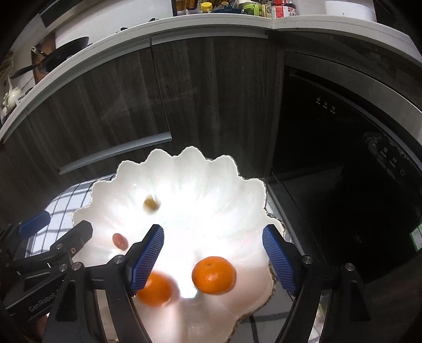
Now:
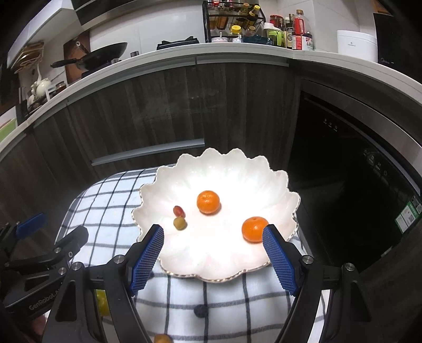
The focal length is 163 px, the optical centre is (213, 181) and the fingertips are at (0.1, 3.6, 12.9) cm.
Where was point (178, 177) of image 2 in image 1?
[119, 192]
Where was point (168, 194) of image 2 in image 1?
[107, 215]
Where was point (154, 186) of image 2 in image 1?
[90, 208]
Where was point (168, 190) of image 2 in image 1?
[107, 211]
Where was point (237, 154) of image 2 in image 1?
[192, 155]
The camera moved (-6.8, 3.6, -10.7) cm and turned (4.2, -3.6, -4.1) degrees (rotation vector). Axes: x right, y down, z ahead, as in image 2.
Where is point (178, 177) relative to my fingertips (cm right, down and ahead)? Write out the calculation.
Same point in image 1: (119, 192)
Lens distortion: too large to triangulate
Depth ~ 36.0 cm
Right of the camera = (x - centre x) * depth / focal length = (178 - 213) * 36.0 / 163 = -7.7 cm
Down from the camera = (y - centre y) * depth / focal length = (177 - 181) * 36.0 / 163 = -0.9 cm
From the fingertips = (right, down, depth) - fingertips = (-7.7, -0.9, 36.0) - (0.1, 3.6, 12.9) = (-7.8, -4.5, 23.1) cm
If I closed now, would that point be between the fingertips? no
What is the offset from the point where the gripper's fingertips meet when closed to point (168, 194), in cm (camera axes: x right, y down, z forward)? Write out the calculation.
Same point in image 1: (107, 215)
Lens distortion: too large to triangulate
Depth ~ 33.9 cm
Right of the camera ~ -9.5 cm
Down from the camera ~ 2.6 cm
From the fingertips = (right, down, depth) - fingertips = (-9.5, 2.6, 33.9) - (0.1, 3.6, 12.9) = (-9.6, -1.0, 21.0) cm
If I closed now, would that point be between the fingertips? no
